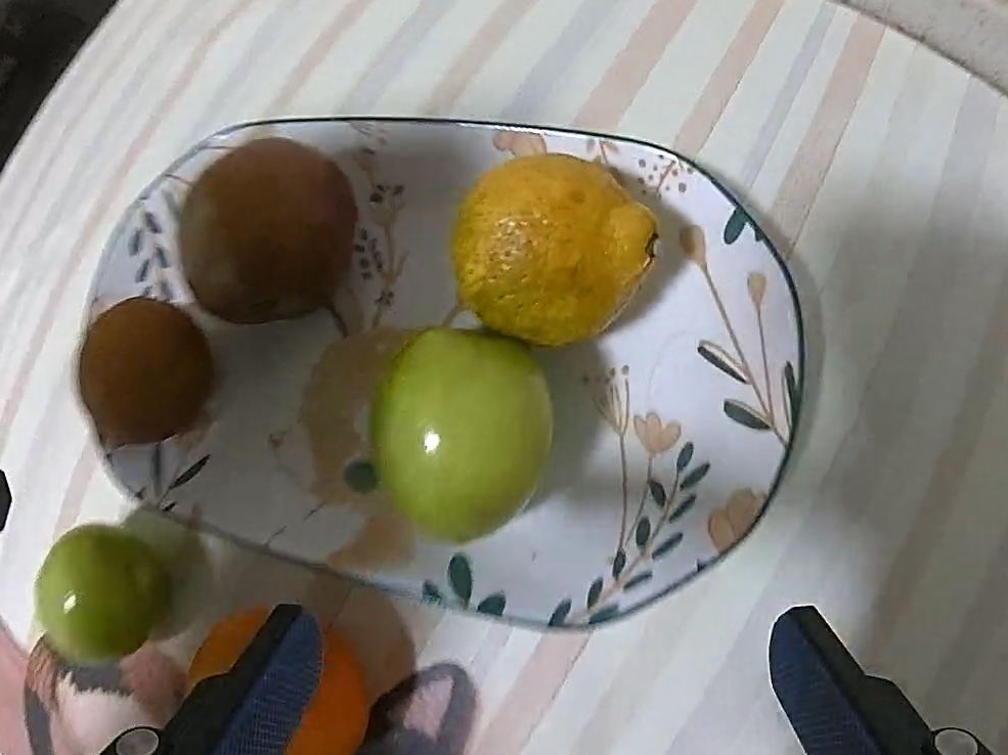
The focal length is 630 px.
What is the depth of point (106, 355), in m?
0.17
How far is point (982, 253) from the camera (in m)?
0.20
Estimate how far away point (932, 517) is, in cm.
19.1
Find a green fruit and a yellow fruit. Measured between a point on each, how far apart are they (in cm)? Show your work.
Green fruit: at (465, 408), depth ≈ 15.8 cm
Yellow fruit: at (550, 242), depth ≈ 15.8 cm
Offset in the image plane ≈ 4.8 cm
Depth offset = 15.8 - 15.8 = 0.0 cm
Distance = √(offset in the image plane² + depth offset²) = √(4.8² + 0.0²) = 4.8 cm
